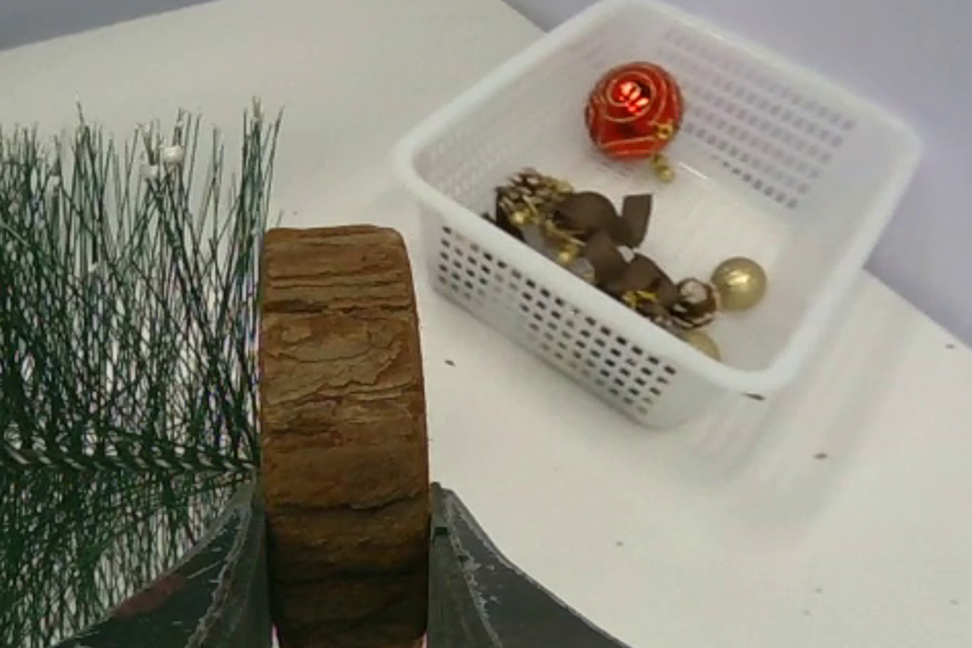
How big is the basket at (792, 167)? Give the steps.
Physical span ≈ 26.6 cm
Edges: (474, 88), (835, 312)
Apparent span = sqrt((835 - 474)^2 + (312 - 88)^2) = 425 px
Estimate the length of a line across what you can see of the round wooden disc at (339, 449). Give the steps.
Physical span ≈ 2.5 cm
Edges: (263, 453), (427, 446)
Apparent span = sqrt((427 - 263)^2 + (453 - 446)^2) = 164 px
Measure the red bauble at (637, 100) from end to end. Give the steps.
Physical span ≈ 7.6 cm
Edges: (618, 159), (650, 63)
Apparent span = sqrt((650 - 618)^2 + (159 - 63)^2) = 101 px
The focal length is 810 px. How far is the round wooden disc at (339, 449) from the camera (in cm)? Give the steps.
Distance from the camera = focal length * physical span / apparent span = 810 * 2.5 / 164 = 12.3 cm
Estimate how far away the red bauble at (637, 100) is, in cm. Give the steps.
Distance from the camera = focal length * physical span / apparent span = 810 * 7.6 / 101 = 61.0 cm
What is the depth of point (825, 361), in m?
0.581
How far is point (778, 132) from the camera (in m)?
0.642
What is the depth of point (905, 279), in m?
0.636
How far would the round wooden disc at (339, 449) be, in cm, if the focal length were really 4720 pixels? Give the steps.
Distance from the camera = focal length * physical span / apparent span = 4720 * 2.5 / 164 = 72.0 cm
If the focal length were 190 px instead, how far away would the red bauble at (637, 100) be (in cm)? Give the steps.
Distance from the camera = focal length * physical span / apparent span = 190 * 7.6 / 101 = 14.3 cm
